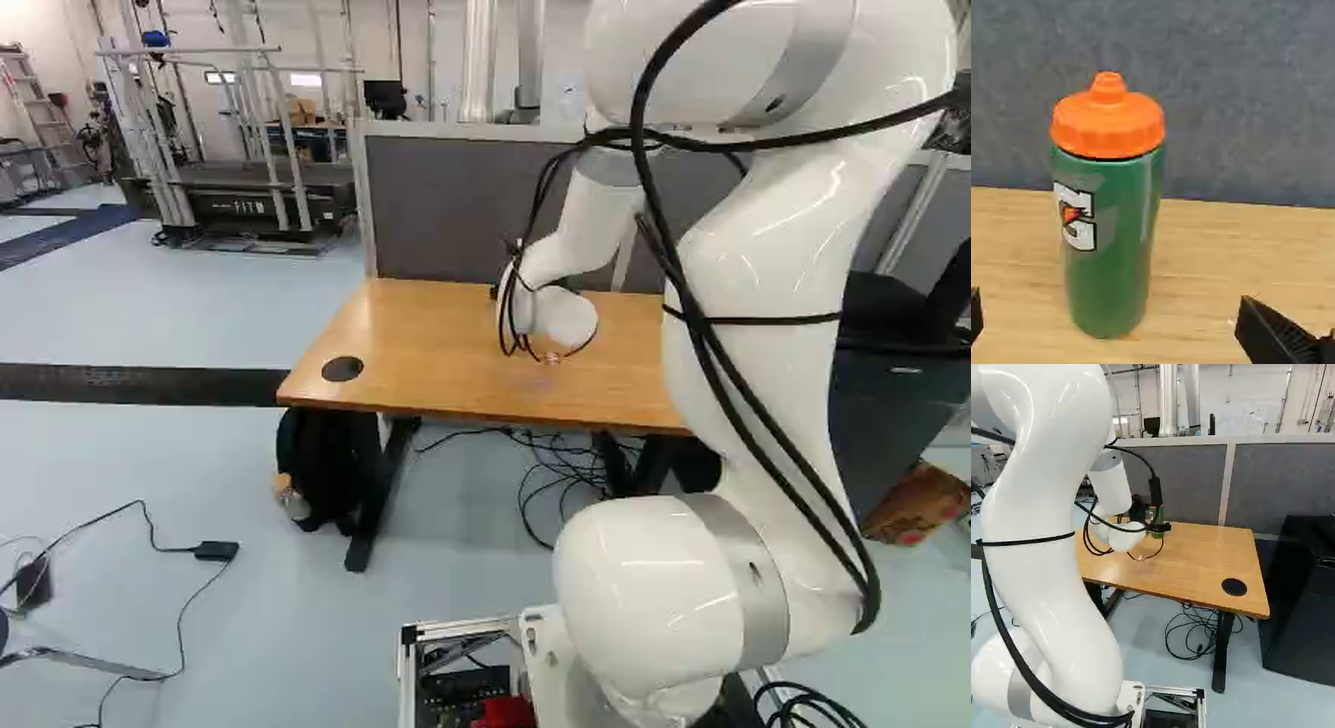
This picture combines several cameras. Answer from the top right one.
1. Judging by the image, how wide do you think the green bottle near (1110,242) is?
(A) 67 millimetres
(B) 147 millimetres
(A) 67 millimetres
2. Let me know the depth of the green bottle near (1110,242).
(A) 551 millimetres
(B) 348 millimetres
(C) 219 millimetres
(C) 219 millimetres
